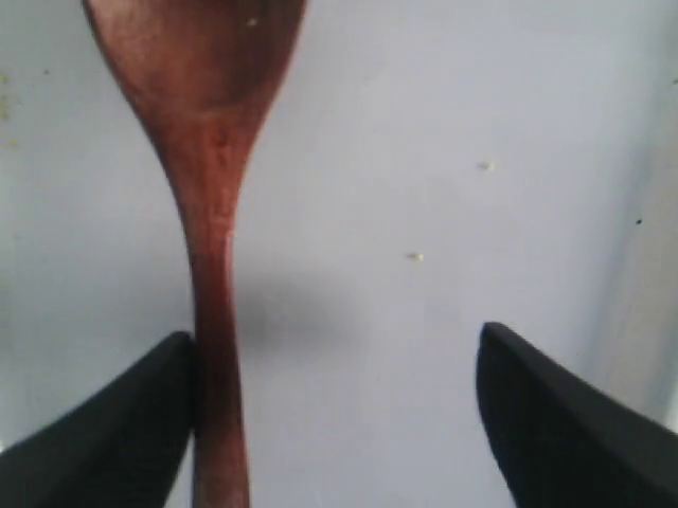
The point at x=566, y=453 is at a depth of 8 cm.
The point at x=113, y=109 is at a depth of 13 cm.
The point at x=655, y=350 is at a depth of 15 cm.
